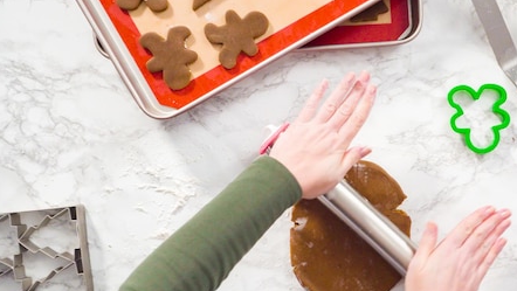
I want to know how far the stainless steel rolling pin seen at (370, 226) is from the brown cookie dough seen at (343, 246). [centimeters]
6.0

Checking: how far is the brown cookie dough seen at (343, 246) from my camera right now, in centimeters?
105.6

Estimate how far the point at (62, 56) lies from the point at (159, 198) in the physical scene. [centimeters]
19.0

